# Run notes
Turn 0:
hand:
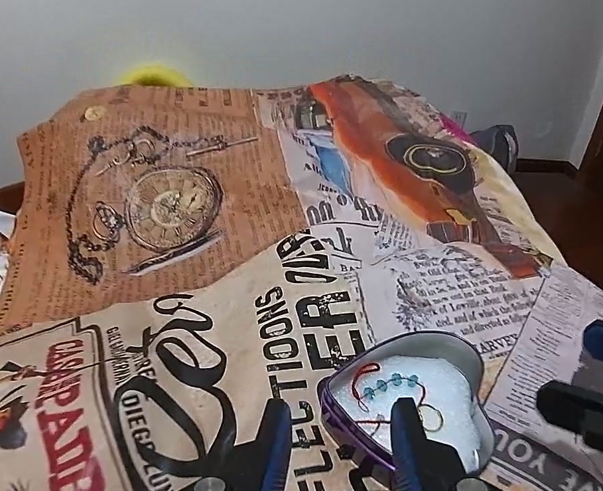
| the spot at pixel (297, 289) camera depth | 30.7 centimetres |
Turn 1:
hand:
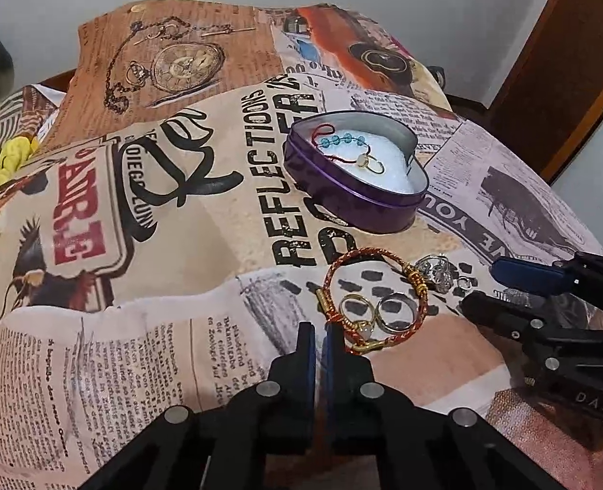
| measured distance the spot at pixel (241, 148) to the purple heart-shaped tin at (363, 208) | 10.4 centimetres |
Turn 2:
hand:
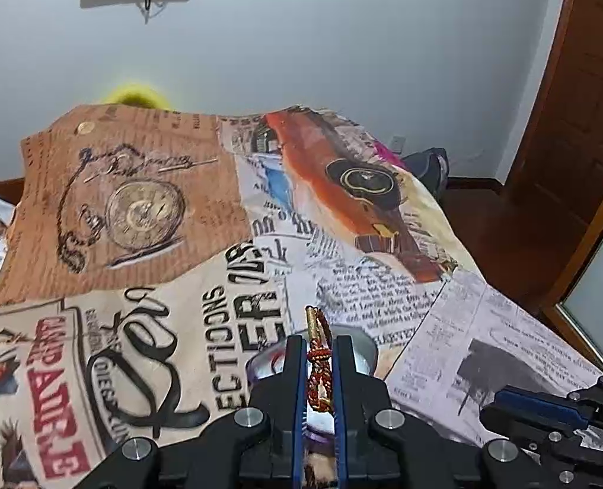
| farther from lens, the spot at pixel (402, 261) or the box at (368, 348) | the spot at pixel (402, 261) |
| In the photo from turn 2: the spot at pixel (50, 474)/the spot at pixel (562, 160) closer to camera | the spot at pixel (50, 474) |
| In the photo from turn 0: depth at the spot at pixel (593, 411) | 10.1 centimetres |
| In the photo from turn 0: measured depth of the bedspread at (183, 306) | 33.5 centimetres |
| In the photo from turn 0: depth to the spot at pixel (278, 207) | 48.3 centimetres |
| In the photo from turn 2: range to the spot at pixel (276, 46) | 129.0 centimetres |
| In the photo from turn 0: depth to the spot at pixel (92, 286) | 43.6 centimetres |
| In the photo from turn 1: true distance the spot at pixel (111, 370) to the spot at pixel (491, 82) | 249.3 centimetres |
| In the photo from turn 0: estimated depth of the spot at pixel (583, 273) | 130.2 centimetres |
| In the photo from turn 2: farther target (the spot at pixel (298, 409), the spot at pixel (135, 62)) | the spot at pixel (135, 62) |
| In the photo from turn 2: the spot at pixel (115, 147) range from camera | 55.2 centimetres |
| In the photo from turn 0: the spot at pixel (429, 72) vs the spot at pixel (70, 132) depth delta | 96.9 centimetres |
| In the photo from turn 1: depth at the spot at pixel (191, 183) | 18.8 centimetres |
